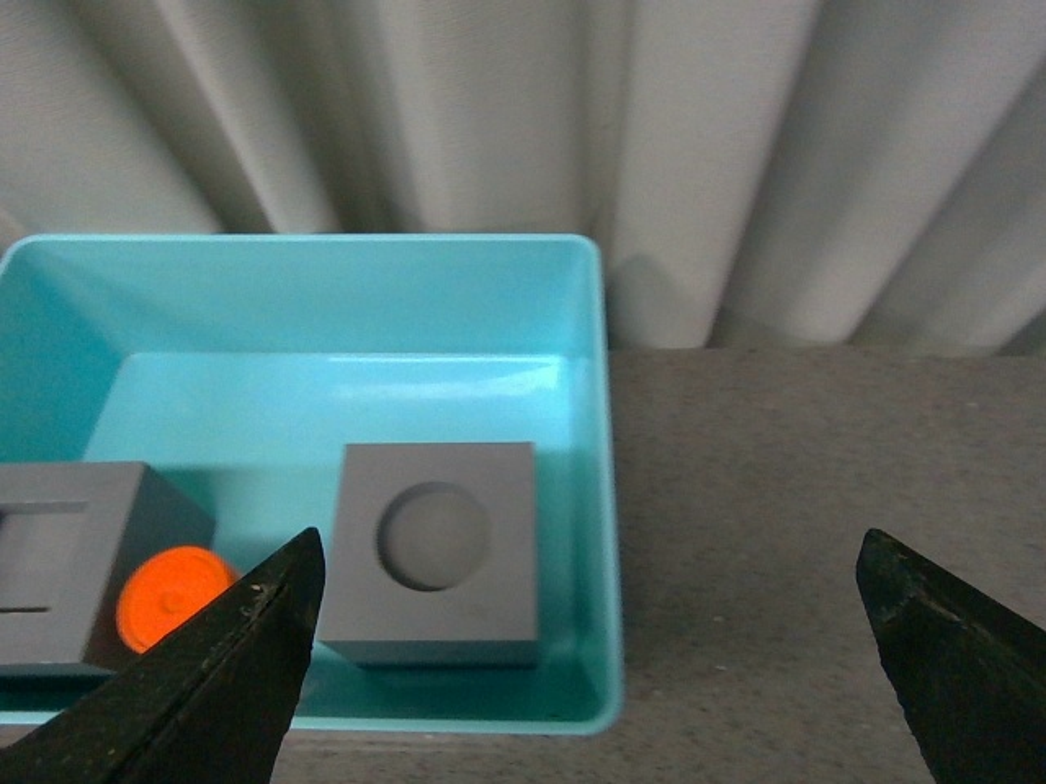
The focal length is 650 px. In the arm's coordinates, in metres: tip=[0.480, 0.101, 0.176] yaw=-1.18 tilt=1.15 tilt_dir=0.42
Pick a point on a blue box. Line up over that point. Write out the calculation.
Blue box: pixel (219, 360)
Going straight down, the gripper lands at: (567, 722)
Offset right in the picture ≈ -0.221 m
Offset up in the picture ≈ 0.227 m
Picture right, in the arm's axes = (cos(yaw), sin(yaw)) = (cos(-1.18), sin(-1.18)) = (0.381, -0.925)
Picture up, in the arm's axes = (-sin(yaw), cos(yaw)) = (0.925, 0.381)
Move = offset right × picture right + offset up × picture up = -0.221 × (0.381, -0.925) + 0.227 × (0.925, 0.381) = (0.126, 0.291) m
Goal = tip + move = (0.480, 0.101) + (0.126, 0.291) = (0.606, 0.392) m
Distance to move = √(0.126² + 0.291²) = 0.317 m
Lined up before the move (within 0.02 m)? 0.317 ≥ 0.02, so no
